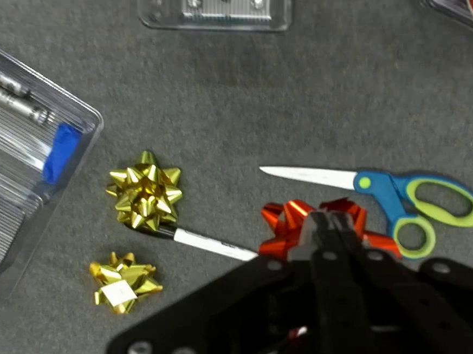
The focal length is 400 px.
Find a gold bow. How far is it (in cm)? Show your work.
Position in the image: (146, 191)
Edge pixels: (137, 228), (152, 152)
Apparent size = √((152 - 137)² + (228 - 152)²) = 77 px
True size ≈ 7.0 cm
Distance = focal length · true size / apparent size = 400 · 7.0 / 77 = 36.4 cm
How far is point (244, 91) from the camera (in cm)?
34.4
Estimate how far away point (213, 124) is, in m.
0.35
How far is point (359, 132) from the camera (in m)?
0.35
